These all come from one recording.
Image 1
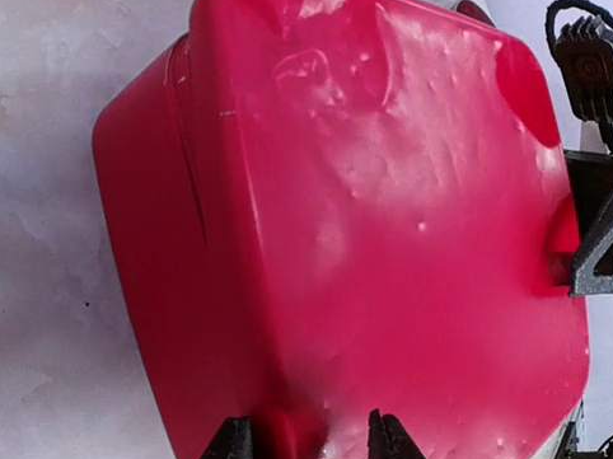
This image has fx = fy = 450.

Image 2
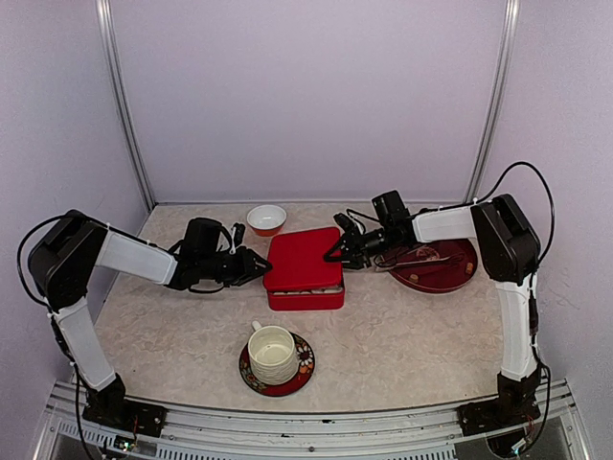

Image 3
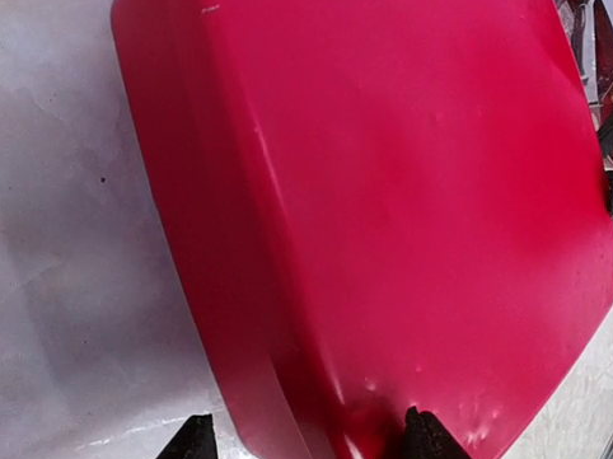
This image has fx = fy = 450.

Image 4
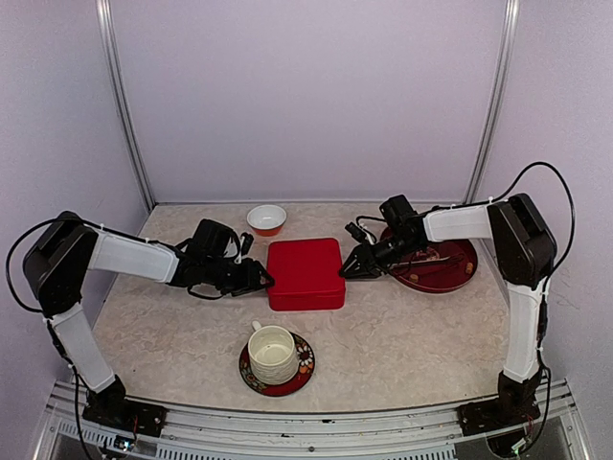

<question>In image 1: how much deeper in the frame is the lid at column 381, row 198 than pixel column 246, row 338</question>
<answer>22 millimetres</answer>
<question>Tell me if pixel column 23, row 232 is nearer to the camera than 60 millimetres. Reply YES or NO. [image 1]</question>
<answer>NO</answer>
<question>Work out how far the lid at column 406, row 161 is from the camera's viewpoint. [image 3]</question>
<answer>99 millimetres</answer>
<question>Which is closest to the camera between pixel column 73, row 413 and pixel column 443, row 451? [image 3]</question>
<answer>Pixel column 443, row 451</answer>
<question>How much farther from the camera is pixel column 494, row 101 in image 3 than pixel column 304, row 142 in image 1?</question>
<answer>25 millimetres</answer>
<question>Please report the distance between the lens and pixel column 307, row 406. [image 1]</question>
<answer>93 millimetres</answer>
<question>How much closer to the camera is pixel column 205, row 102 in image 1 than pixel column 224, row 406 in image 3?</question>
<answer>44 millimetres</answer>
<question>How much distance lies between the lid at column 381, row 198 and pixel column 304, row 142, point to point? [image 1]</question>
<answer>26 millimetres</answer>
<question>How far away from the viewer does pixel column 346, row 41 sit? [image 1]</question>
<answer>112 millimetres</answer>
